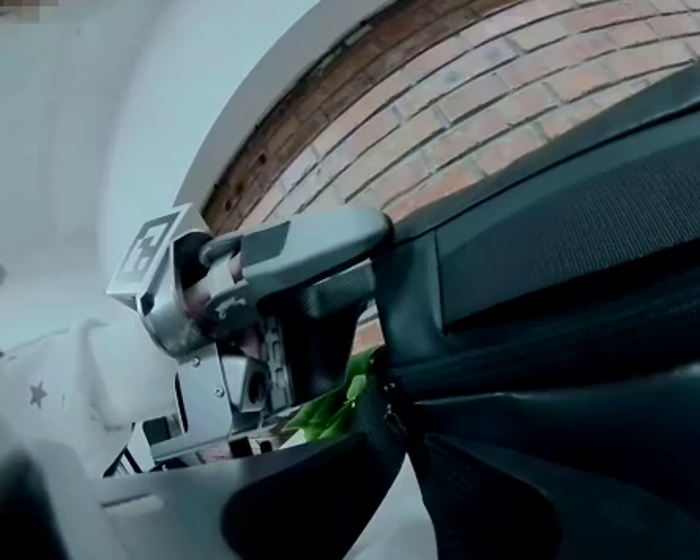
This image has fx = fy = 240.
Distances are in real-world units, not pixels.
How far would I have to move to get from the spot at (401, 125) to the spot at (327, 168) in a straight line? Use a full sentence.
Between the spot at (401, 125) and the spot at (327, 168), the distance is 17.3 centimeters.
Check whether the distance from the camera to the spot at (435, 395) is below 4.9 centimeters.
No
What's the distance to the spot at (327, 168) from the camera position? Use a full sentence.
From where the picture was taken, the spot at (327, 168) is about 49.6 centimeters away.
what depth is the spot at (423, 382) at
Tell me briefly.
The spot at (423, 382) sits 10.2 centimeters from the camera.
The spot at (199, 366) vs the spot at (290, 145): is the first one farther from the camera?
No
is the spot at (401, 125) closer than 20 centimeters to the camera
No
